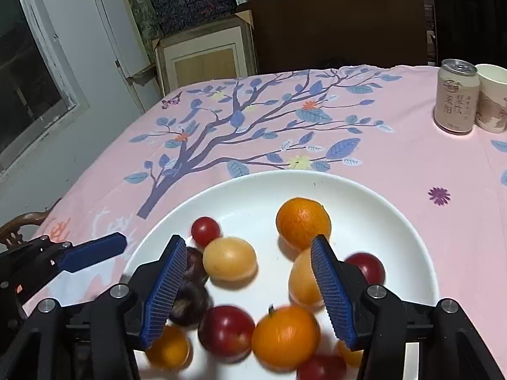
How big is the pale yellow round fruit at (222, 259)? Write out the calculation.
True span ≈ 4.3 cm
Opposite edges: (202, 259), (256, 259)
Apparent span = 256 - 202 = 54 px
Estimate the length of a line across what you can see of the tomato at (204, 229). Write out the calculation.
True span ≈ 2.6 cm
Opposite edges: (193, 238), (216, 222)
Apparent span = √((216 - 193)² + (238 - 222)²) = 28 px
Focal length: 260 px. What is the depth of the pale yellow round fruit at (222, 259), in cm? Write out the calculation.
Distance from the camera = focal length × true span / apparent span = 260 × 4.3 / 54 = 20.7 cm
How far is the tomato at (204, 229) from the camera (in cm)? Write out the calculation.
Distance from the camera = focal length × true span / apparent span = 260 × 2.6 / 28 = 24.1 cm
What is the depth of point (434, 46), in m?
0.856
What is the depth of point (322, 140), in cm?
34.3
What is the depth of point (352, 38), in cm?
101.7
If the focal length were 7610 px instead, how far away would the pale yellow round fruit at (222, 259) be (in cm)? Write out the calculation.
Distance from the camera = focal length × true span / apparent span = 7610 × 4.3 / 54 = 606.0 cm
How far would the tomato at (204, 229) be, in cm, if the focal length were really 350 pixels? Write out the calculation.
Distance from the camera = focal length × true span / apparent span = 350 × 2.6 / 28 = 32.5 cm
